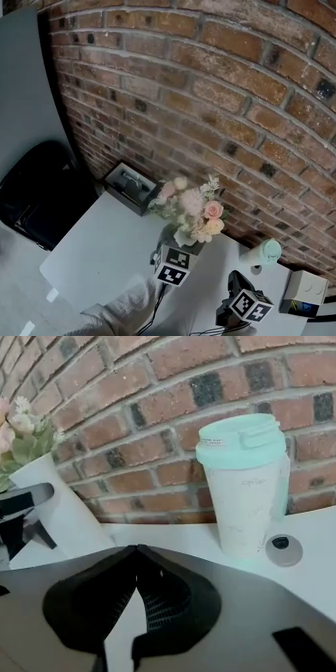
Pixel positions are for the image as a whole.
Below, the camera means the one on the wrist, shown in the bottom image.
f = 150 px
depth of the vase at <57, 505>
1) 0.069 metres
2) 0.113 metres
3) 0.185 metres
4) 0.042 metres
3
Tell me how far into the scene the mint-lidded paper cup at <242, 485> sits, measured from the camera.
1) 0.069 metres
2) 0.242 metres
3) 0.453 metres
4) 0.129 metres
4
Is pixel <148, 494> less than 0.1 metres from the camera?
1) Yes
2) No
2
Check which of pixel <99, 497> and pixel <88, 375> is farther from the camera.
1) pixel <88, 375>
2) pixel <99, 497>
2
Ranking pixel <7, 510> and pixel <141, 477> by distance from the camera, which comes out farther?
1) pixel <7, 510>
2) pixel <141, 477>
2
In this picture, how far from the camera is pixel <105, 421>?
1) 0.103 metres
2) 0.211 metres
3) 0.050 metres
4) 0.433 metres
2
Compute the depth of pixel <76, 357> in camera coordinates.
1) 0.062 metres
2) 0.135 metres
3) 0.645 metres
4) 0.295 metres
2
